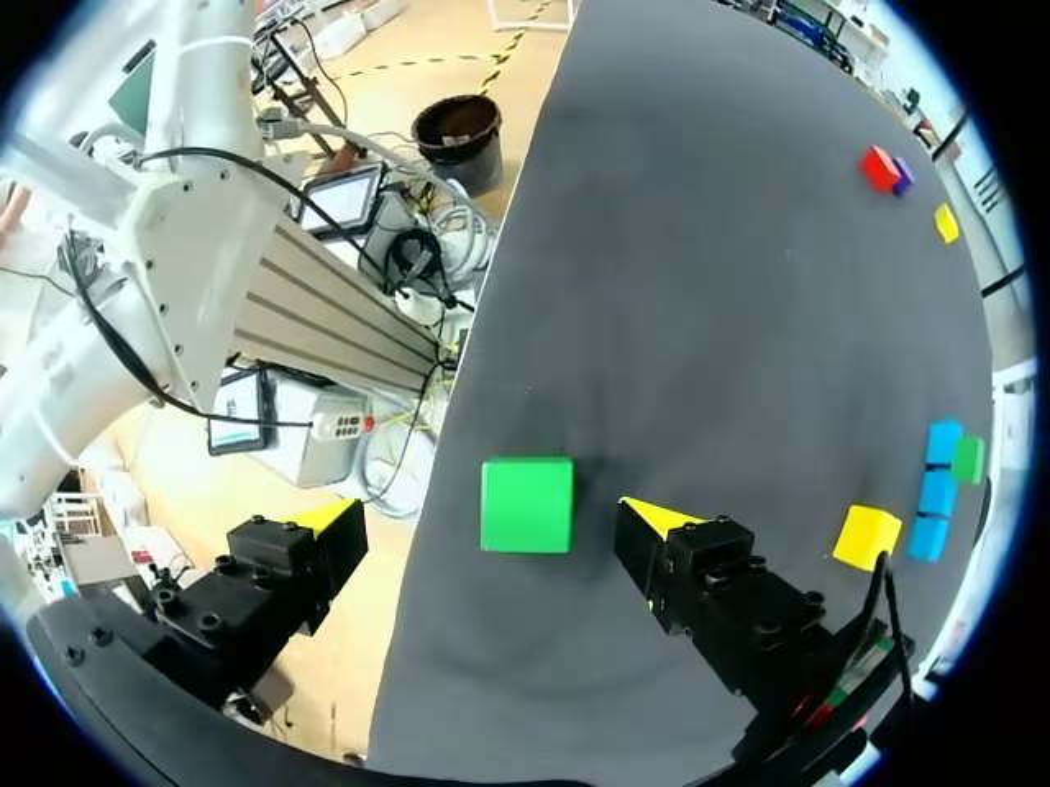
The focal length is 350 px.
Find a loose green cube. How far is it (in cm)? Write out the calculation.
Location: (525, 504)
Endpoints: (481, 504), (573, 504)
Size in the image = 573 - 481 = 92 px
True size ≈ 2.9 cm
Depth = focal length * true size / size in the image = 350 * 2.9 / 92 = 11.0 cm
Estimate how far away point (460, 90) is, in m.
1.094
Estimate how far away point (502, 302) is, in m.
0.147
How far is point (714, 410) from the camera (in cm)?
12.7
